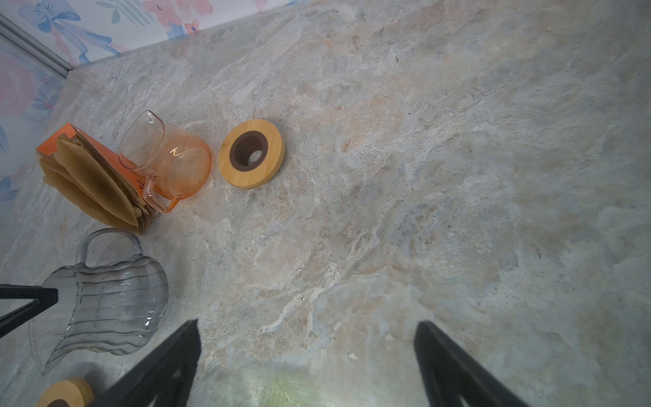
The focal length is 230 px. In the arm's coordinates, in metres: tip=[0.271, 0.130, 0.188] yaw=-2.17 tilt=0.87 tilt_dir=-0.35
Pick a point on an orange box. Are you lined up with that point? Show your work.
Orange box: at (59, 139)
Where the gripper would land if lowered straight down: (350, 309)
Gap right in the image ≈ -0.348 m
Gap up in the image ≈ 0.194 m
Image right, in the arm's axes = (cos(yaw), sin(yaw)) = (cos(-2.17), sin(-2.17)) = (-0.564, -0.826)
Image up, in the arm's axes = (-sin(yaw), cos(yaw)) = (0.826, -0.564)
Move = gap right · image right + gap up · image up = -0.348 · (-0.564, -0.826) + 0.194 · (0.826, -0.564) = (0.357, 0.178) m
New position = tip + move = (0.271, 0.130) + (0.357, 0.178) = (0.628, 0.308) m
Distance to move = √(0.357² + 0.178²) = 0.399 m
Lined up (within 0.02 m)? 0.399 ≥ 0.02, so no
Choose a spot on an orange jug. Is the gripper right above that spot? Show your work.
Orange jug: at (183, 165)
Where the gripper would land if lowered straight down: (350, 309)
Gap right in the image ≈ -0.265 m
Gap up in the image ≈ 0.209 m
Image right, in the arm's axes = (cos(yaw), sin(yaw)) = (cos(-2.17), sin(-2.17)) = (-0.564, -0.826)
Image up, in the arm's axes = (-sin(yaw), cos(yaw)) = (0.826, -0.564)
Move = gap right · image right + gap up · image up = -0.265 · (-0.564, -0.826) + 0.209 · (0.826, -0.564) = (0.322, 0.101) m
New position = tip + move = (0.271, 0.130) + (0.322, 0.101) = (0.593, 0.231) m
Distance to move = √(0.322² + 0.101²) = 0.337 m
Lined up (within 0.02 m)? 0.337 ≥ 0.02, so no
